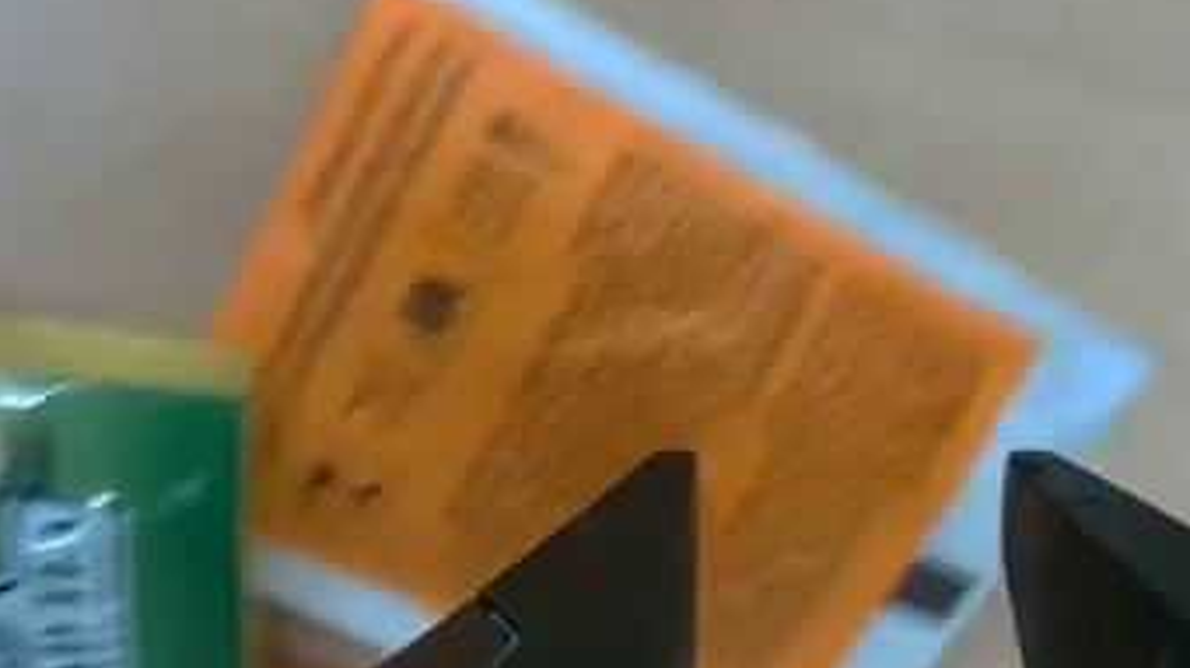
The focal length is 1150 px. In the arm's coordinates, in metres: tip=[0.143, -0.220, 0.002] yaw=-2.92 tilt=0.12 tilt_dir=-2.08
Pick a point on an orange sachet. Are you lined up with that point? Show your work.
Orange sachet: at (617, 365)
Where the gripper would land: (861, 479)
Error right in the image ≈ -0.025 m
Error up in the image ≈ 0.014 m
Image right, in the arm's axes = (cos(yaw), sin(yaw)) = (cos(-2.92), sin(-2.92)) = (-0.976, -0.220)
Image up, in the arm's axes = (-sin(yaw), cos(yaw)) = (0.220, -0.976)
Move = error right × image right + error up × image up = -0.025 × (-0.976, -0.220) + 0.014 × (0.220, -0.976) = (0.027, -0.008) m
Goal = tip + move = (0.143, -0.220) + (0.027, -0.008) = (0.170, -0.228) m
Distance to move = √(0.027² + (-0.008)²) = 0.028 m
Lined up (within 0.02 m)? 0.028 ≥ 0.02, so no
